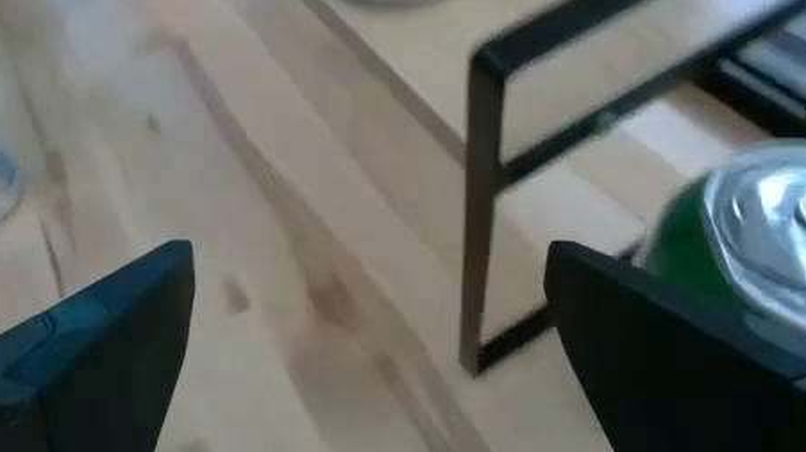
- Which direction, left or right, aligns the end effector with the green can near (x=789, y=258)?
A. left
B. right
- B
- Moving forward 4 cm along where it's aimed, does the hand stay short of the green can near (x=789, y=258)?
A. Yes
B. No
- B
